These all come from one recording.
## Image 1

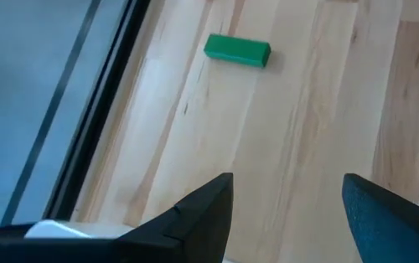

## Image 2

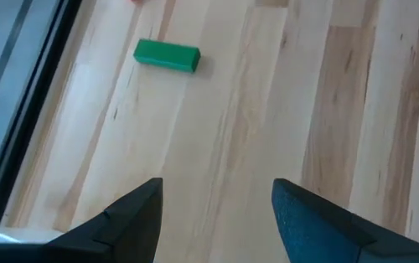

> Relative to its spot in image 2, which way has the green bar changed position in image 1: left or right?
Right.
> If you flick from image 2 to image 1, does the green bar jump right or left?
Right.
